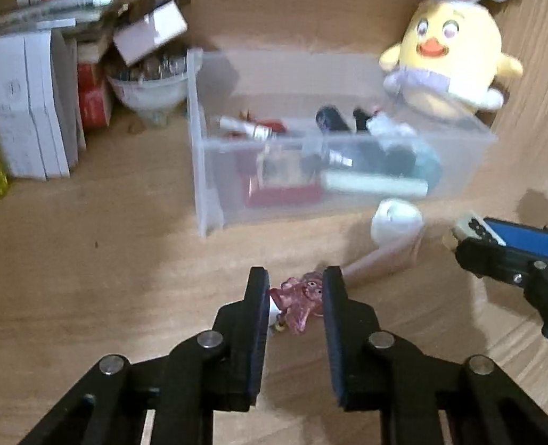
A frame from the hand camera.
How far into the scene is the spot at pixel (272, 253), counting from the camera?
22 centimetres
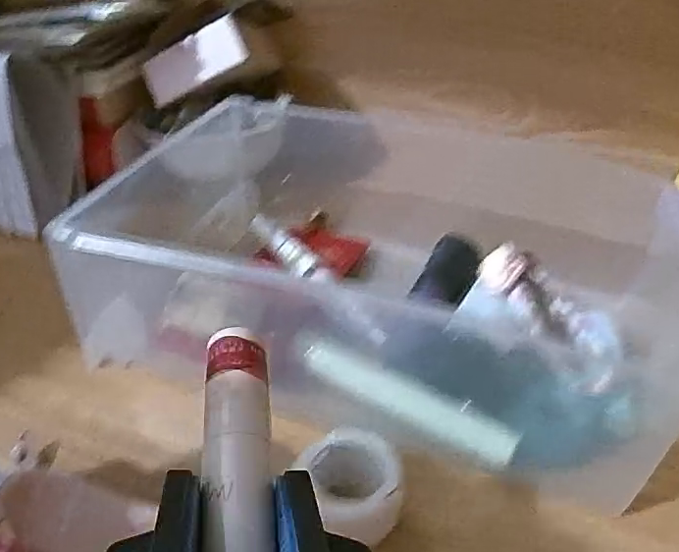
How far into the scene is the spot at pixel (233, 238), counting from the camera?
36 centimetres
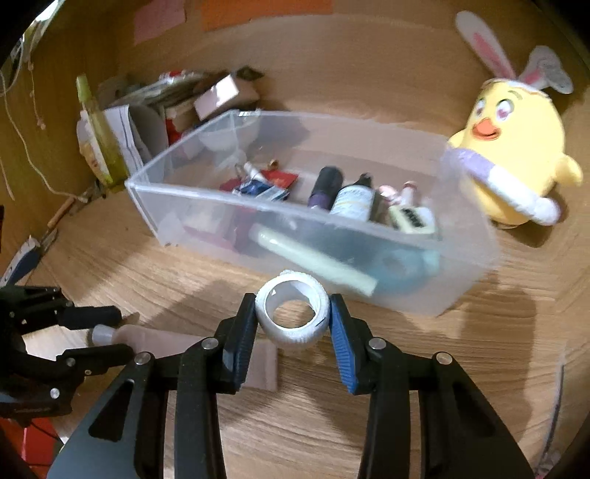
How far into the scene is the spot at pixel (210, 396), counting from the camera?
6 centimetres
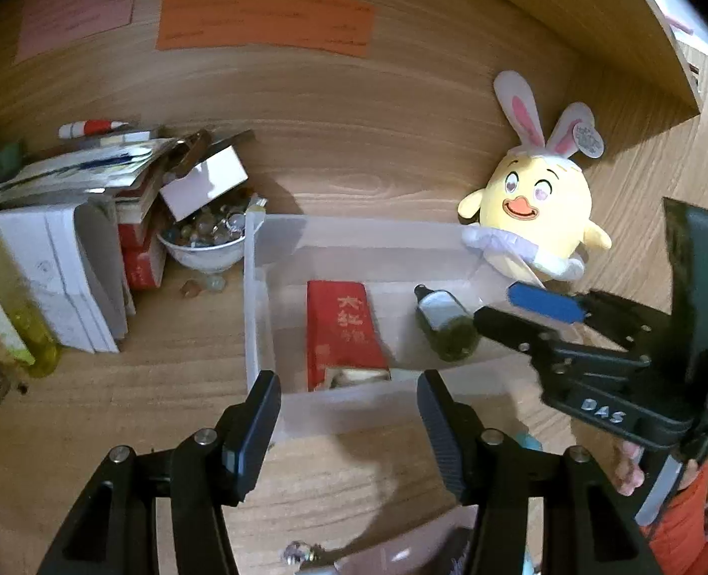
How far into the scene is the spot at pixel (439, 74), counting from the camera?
28 centimetres
